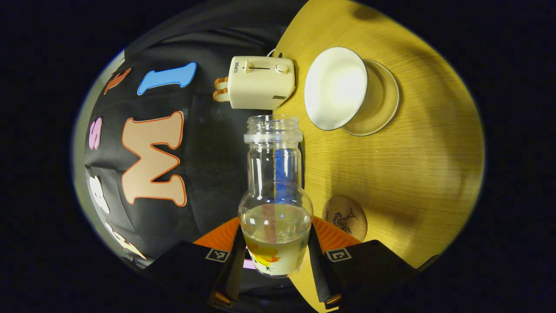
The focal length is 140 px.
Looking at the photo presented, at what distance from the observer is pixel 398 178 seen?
9.8 centimetres

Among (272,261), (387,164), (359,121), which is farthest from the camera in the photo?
(359,121)

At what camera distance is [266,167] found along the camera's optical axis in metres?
0.091

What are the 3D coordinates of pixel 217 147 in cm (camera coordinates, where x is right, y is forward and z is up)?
(-24.3, 51.4, 5.3)

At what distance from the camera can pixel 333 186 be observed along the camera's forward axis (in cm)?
20.8

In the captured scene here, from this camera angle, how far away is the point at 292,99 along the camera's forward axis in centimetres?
37.7

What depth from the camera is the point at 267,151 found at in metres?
0.089

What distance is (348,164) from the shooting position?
17.5cm

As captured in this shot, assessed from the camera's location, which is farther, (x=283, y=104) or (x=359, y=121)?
(x=283, y=104)

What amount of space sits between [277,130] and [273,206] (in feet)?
0.190

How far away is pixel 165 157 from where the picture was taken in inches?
16.28

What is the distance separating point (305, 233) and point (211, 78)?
2.336ft

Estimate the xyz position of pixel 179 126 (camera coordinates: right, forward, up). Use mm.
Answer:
(-400, 440, 149)

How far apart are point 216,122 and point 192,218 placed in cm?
47.3

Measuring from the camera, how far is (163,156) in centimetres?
41.0

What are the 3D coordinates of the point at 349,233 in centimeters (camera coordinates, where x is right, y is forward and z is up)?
(10.1, 15.4, -12.0)

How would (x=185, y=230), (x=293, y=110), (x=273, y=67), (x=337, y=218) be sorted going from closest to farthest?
(x=337, y=218) → (x=273, y=67) → (x=293, y=110) → (x=185, y=230)

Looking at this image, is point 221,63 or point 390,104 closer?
point 390,104

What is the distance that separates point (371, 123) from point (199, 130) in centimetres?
55.6

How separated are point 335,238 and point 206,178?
1.719ft

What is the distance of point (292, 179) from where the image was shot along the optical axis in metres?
0.095
